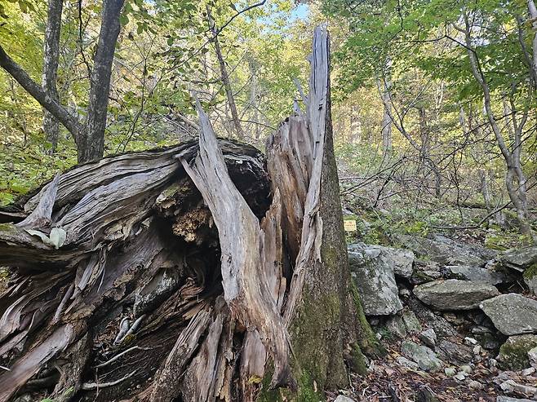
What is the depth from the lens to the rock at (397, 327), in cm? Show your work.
Edge pixels: (397, 315), (397, 337)
Actual size parallel to the image plane ≈ 25.3 cm
Size in pixels = 337 - 315 = 22 px
Focal length ≈ 290 px
Distance = focal length × actual size / size in pixels = 290 × 25.3 / 22 = 333.5 cm
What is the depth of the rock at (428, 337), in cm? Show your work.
Edge pixels: (430, 328), (431, 347)
Actual size parallel to the image plane ≈ 22.0 cm
Size in pixels = √((431 - 430)² + (347 - 328)²) = 19 px
Distance = focal length × actual size / size in pixels = 290 × 22.0 / 19 = 335.8 cm
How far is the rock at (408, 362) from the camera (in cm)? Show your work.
Edge pixels: (396, 358), (418, 369)
Actual size parallel to the image plane ≈ 23.5 cm
Size in pixels = √((418 - 396)² + (369 - 358)²) = 25 px
Distance = focal length × actual size / size in pixels = 290 × 23.5 / 25 = 272.6 cm
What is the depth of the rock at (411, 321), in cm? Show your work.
Edge pixels: (406, 309), (415, 333)
Actual size parallel to the image plane ≈ 30.8 cm
Size in pixels = √((415 - 406)² + (333 - 309)²) = 26 px
Distance = focal length × actual size / size in pixels = 290 × 30.8 / 26 = 343.5 cm
